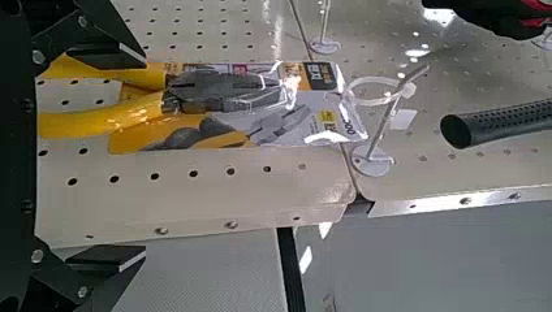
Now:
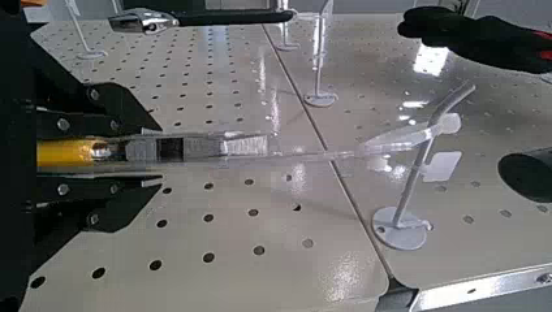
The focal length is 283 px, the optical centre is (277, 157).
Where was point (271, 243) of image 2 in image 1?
[275, 165]
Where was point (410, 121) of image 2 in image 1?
[399, 74]
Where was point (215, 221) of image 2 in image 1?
hidden
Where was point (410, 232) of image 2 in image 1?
[378, 164]
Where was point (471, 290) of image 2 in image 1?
[413, 205]
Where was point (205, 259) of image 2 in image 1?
[228, 172]
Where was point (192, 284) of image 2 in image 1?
[220, 187]
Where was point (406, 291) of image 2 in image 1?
[367, 203]
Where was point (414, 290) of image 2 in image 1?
[372, 202]
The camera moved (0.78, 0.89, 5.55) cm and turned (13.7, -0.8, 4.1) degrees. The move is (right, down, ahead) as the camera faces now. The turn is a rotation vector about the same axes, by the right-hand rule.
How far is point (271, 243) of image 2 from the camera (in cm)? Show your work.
Match in image 1: (275, 165)
Lens distortion: small
With the camera's turn undone = (275, 165) rotated by (-13.7, 0.8, -4.1) degrees = (282, 234)
Disparity in x = 282 - 271 = 11 px
Pixels from centre = 282 - 277 = 5 px
Depth = (focal length × move right - pixels from centre × move ahead) / disparity = (283 × 0.78 - 5 × 5.55) / 11 = (220.74 - 27.75) / 11 = 192.99 / 11 = 17.5 cm
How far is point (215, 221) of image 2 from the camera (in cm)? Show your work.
Match in image 1: hidden, so can't triangulate
Depth ≈ 17.9 cm
